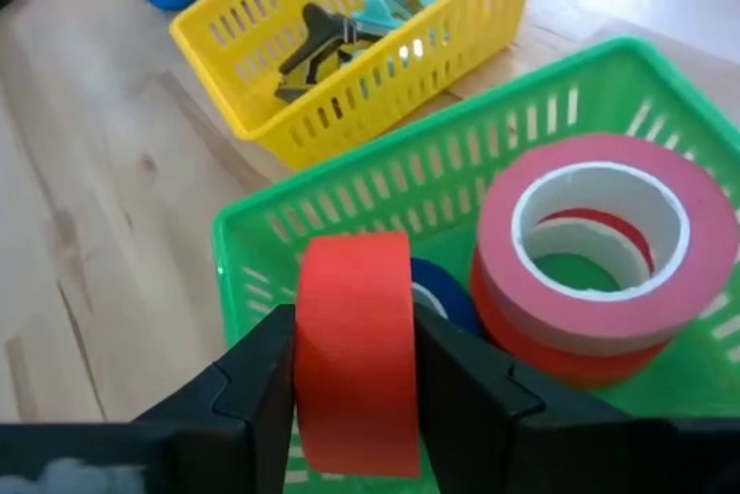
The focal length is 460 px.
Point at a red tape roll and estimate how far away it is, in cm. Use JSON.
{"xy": [353, 359], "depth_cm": 8.9}
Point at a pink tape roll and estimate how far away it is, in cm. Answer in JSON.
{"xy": [607, 173], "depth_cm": 12.2}
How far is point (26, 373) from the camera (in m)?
0.247
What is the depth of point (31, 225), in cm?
30.3
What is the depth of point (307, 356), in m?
0.091
